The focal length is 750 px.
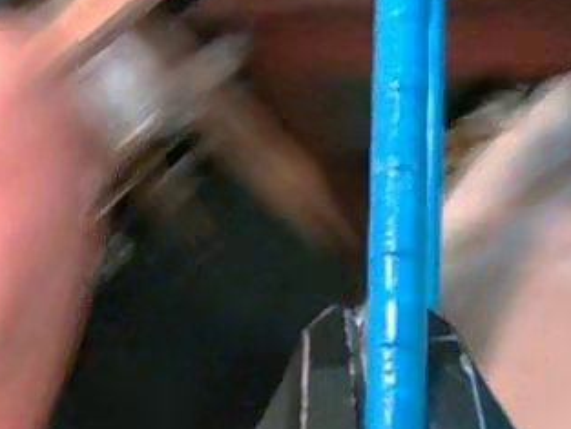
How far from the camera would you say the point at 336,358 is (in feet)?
0.282

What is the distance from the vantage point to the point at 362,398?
0.269 ft

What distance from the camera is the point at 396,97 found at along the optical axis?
87 mm

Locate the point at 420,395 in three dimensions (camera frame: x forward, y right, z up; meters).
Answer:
(0.077, 0.014, -0.019)

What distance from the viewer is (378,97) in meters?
0.088

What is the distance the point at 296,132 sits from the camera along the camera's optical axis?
950 millimetres

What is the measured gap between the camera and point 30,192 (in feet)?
1.720

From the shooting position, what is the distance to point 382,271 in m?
0.082

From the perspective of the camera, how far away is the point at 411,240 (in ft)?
0.269

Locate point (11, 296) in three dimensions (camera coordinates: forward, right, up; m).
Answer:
(0.531, -0.195, -0.058)

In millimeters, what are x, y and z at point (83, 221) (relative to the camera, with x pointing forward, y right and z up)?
(555, -151, -5)

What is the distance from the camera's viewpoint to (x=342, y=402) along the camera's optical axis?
0.079 meters
